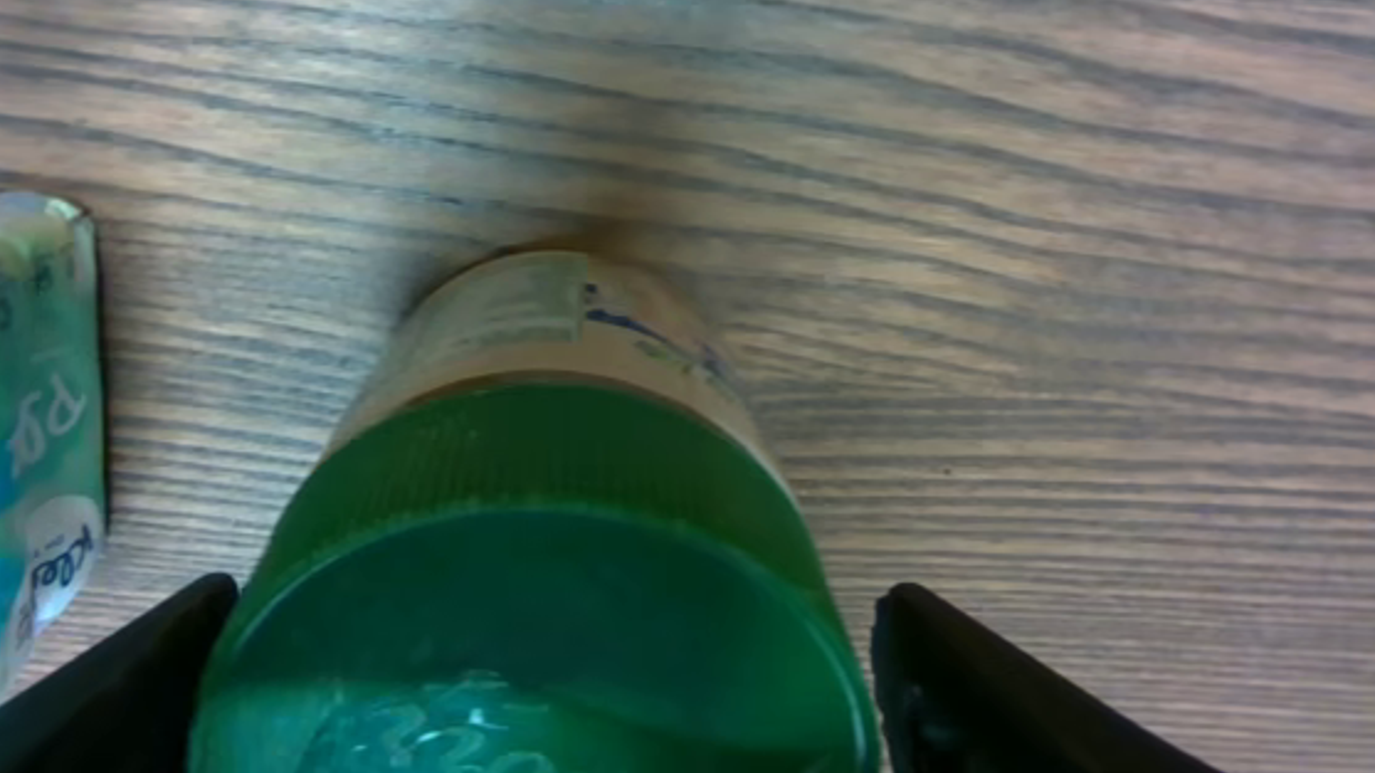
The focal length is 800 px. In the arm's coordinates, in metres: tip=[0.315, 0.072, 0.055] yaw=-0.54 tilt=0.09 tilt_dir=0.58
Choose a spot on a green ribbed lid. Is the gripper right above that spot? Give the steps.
Green ribbed lid: pixel (534, 606)
Spot straight below the gripper: (578, 621)
Error right in the picture ≈ -0.005 m
Error up in the picture ≈ 0.017 m
Picture right, in the arm's axes = (cos(yaw), sin(yaw)) = (cos(-0.54), sin(-0.54)) = (0.858, -0.514)
Picture up, in the arm's axes = (-sin(yaw), cos(yaw)) = (0.514, 0.858)
Move = error right × picture right + error up × picture up = -0.005 × (0.858, -0.514) + 0.017 × (0.514, 0.858) = (0.004, 0.017) m
Target = tip + move = (0.315, 0.072) + (0.004, 0.017) = (0.319, 0.089) m
Length of the move = √(0.004² + 0.017²) = 0.017 m
Lined up (within 0.02 m)? 0.017 < 0.02, so yes
